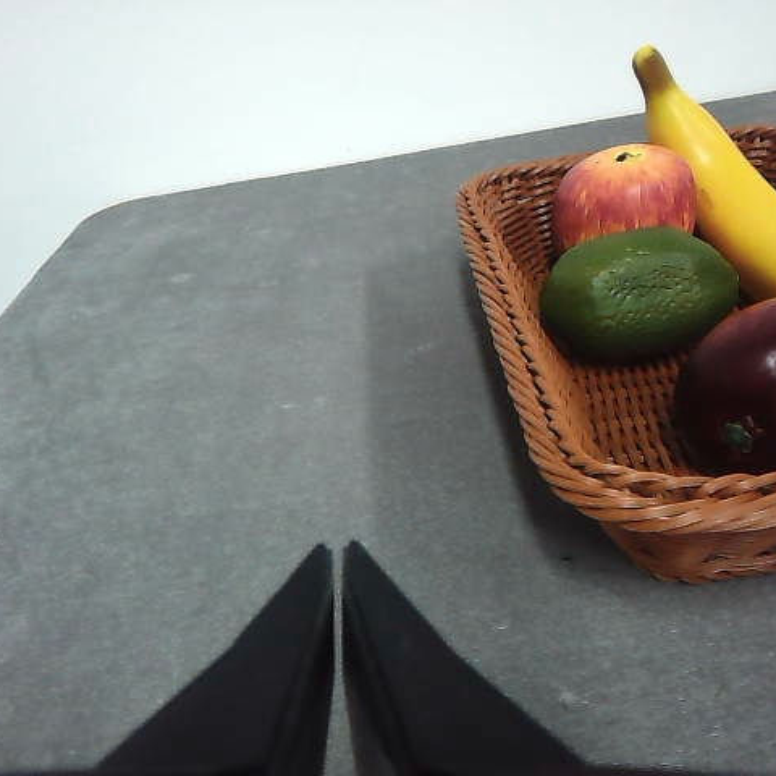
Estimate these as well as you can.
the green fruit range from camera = 307 millimetres.
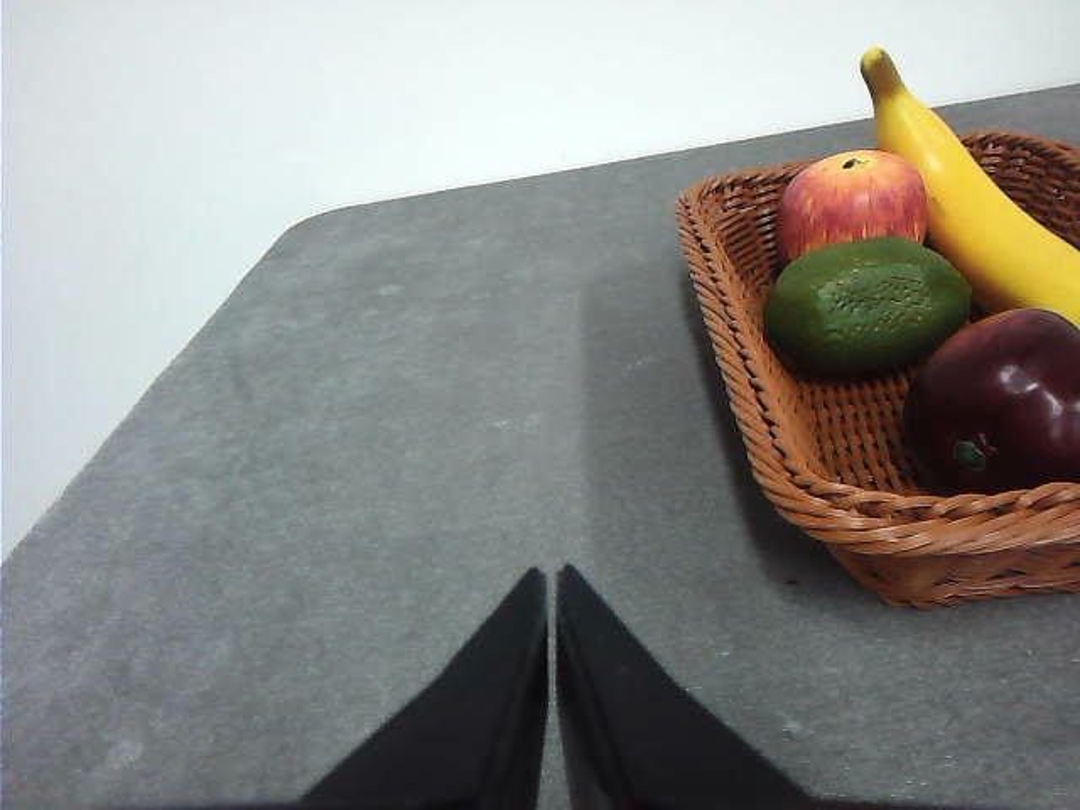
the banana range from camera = 325 millimetres.
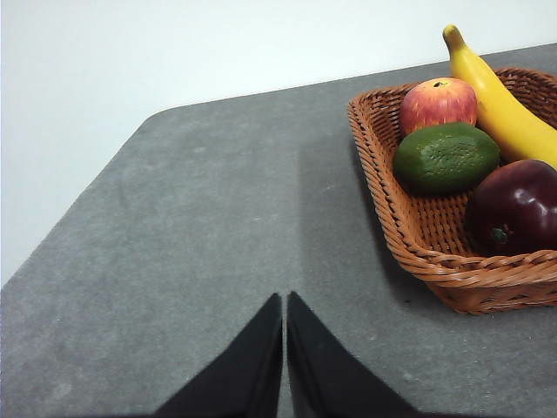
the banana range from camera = 323 millimetres.
